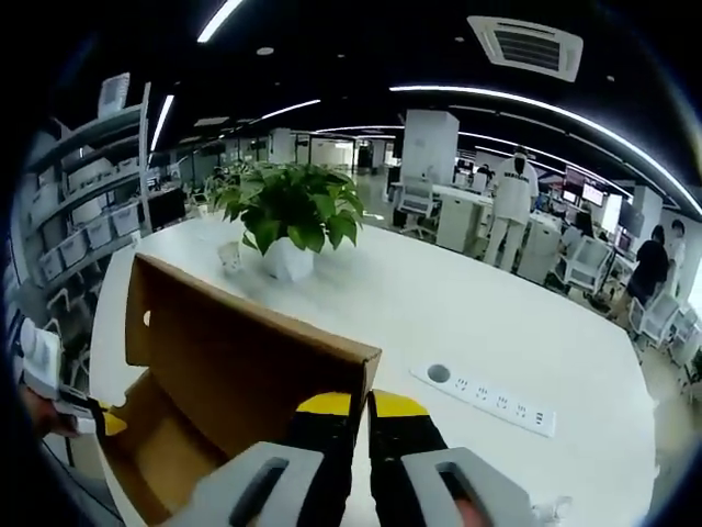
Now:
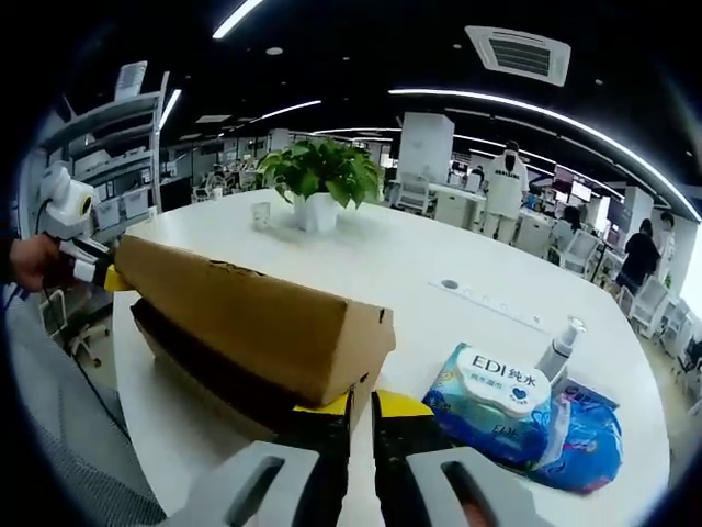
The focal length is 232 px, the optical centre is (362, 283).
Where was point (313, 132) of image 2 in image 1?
[315, 131]
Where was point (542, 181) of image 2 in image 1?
[549, 178]
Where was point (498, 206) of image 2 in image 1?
[506, 210]
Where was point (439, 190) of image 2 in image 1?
[443, 193]
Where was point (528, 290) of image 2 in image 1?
[536, 362]
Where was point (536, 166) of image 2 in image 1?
[544, 163]
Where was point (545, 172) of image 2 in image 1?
[553, 170]
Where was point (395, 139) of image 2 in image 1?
[398, 137]
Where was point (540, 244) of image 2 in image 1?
[549, 251]
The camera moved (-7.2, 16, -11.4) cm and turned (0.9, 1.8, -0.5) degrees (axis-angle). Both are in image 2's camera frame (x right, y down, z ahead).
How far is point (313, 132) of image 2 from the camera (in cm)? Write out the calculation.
Same point in image 1: (315, 131)
Lens distortion: too large to triangulate
Depth by eye ~ 553.2 cm
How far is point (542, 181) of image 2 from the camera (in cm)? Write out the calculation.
Same point in image 1: (549, 178)
Lens distortion: too large to triangulate
Depth by eye ~ 421.2 cm
